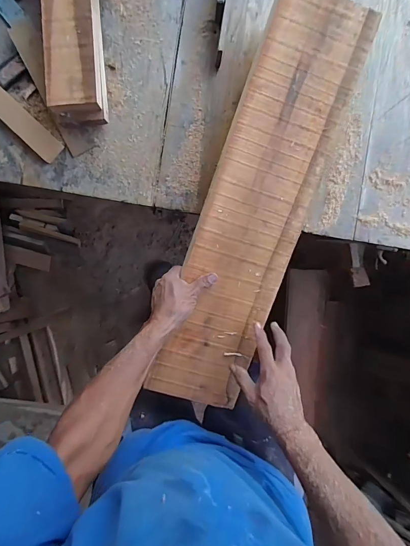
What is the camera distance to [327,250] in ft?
3.456

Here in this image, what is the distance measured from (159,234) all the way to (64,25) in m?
0.729

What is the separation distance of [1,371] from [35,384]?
14.1cm

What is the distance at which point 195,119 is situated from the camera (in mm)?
569

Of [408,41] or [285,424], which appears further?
[408,41]

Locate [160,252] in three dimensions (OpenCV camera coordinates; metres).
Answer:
(-0.179, -0.086, 1.231)

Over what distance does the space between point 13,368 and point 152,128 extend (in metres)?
1.155

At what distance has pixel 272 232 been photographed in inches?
22.22

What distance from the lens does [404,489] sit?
1546 mm

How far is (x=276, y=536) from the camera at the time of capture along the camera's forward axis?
306 millimetres

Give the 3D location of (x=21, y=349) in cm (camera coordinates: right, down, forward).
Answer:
(-71.9, 29.4, 122.8)

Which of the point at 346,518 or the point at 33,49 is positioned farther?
the point at 33,49

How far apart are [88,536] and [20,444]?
5.28 inches

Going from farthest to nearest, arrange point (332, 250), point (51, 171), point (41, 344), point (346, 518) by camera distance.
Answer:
1. point (41, 344)
2. point (332, 250)
3. point (51, 171)
4. point (346, 518)

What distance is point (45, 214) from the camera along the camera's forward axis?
3.360 ft

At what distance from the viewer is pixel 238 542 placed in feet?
0.910

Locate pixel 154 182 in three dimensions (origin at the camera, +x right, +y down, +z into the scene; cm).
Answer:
(-9.7, -17.6, 58.2)

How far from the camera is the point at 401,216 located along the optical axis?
0.618 m

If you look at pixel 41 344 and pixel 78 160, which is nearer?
pixel 78 160

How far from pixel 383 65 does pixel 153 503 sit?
2.498ft

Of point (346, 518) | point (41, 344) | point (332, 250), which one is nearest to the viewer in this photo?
point (346, 518)

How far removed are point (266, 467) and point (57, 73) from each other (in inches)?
30.35

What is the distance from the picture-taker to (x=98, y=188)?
575 mm
